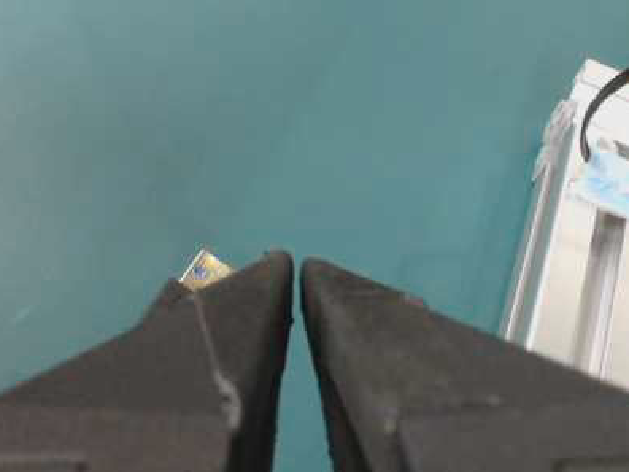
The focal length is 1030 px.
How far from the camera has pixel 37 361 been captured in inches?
9.30

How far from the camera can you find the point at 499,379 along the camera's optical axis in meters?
0.088

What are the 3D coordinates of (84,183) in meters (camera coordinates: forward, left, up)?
(0.270, 0.060, 0.014)

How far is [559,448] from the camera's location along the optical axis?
7.5 cm

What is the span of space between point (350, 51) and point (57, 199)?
0.365ft

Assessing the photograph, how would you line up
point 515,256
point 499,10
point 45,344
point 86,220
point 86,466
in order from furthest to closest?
point 499,10 → point 515,256 → point 86,220 → point 45,344 → point 86,466

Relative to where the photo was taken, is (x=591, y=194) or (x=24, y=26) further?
(x=24, y=26)

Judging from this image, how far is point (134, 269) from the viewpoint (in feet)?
0.847

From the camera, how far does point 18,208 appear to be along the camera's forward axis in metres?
0.260

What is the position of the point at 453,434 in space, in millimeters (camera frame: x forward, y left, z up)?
(77, -10, -15)

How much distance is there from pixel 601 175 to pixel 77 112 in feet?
0.467

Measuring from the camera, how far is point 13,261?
250mm

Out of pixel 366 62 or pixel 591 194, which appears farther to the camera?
pixel 366 62

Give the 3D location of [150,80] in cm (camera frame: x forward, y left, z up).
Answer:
(29.9, 4.8, 4.5)

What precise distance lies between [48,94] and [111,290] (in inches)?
2.61

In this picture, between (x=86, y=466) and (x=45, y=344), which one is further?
(x=45, y=344)

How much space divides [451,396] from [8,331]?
0.576ft

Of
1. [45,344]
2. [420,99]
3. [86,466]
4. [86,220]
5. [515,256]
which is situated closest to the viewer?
[86,466]

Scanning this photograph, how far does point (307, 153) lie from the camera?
0.974ft

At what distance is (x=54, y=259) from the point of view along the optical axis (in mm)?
254

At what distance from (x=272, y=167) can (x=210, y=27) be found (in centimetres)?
5.7

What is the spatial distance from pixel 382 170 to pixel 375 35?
5.8 cm

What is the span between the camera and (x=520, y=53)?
1.143 ft
